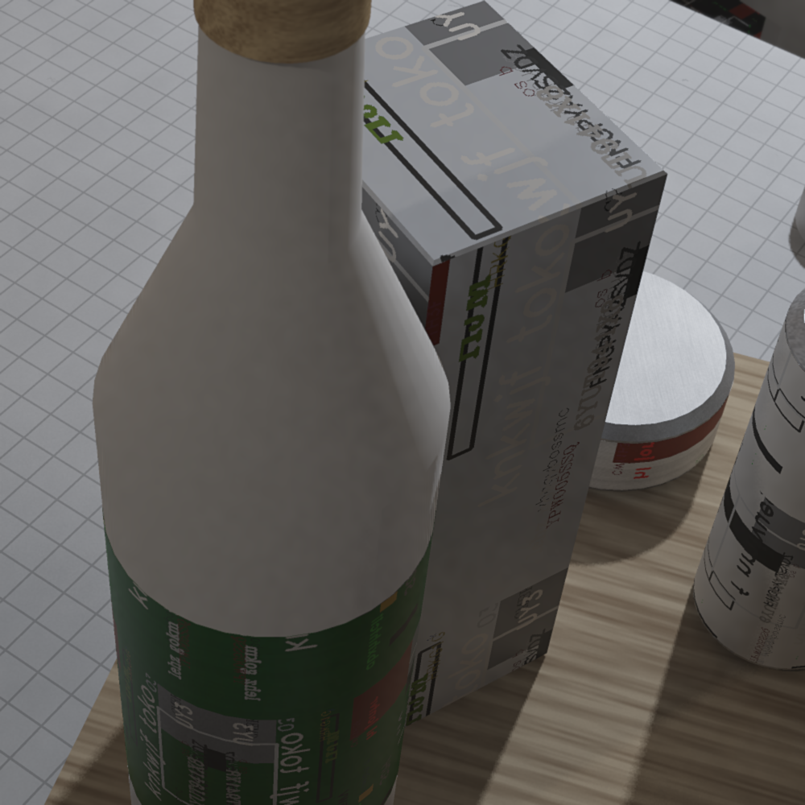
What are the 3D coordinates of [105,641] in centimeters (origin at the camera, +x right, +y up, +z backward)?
(-9.4, -7.6, -53.1)

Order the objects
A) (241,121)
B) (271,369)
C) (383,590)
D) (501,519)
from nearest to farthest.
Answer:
(241,121)
(271,369)
(383,590)
(501,519)

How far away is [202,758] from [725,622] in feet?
0.661

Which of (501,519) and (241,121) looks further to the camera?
(501,519)

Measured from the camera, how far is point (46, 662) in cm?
52.5

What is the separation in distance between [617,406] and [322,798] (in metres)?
0.199

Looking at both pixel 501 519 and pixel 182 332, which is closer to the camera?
pixel 182 332

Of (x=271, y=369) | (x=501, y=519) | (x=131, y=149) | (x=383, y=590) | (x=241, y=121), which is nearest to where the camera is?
(x=241, y=121)

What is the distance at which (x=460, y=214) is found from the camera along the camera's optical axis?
0.372m

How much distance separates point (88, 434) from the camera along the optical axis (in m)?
0.587

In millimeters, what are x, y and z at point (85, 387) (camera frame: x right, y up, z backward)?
(-114, 5, -601)

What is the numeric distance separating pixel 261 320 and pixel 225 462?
0.031 m

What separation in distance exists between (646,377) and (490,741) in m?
0.140

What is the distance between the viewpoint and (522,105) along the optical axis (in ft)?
1.310

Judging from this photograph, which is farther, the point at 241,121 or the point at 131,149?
the point at 131,149

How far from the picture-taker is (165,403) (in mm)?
327

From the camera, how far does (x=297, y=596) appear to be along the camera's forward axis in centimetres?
34.9

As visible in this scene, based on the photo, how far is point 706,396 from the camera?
0.572 m

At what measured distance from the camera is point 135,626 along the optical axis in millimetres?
380

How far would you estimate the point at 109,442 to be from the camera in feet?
1.122

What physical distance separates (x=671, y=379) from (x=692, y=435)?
0.069 ft

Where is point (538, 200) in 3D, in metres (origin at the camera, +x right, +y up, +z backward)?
(0.031, 0.045, -0.377)
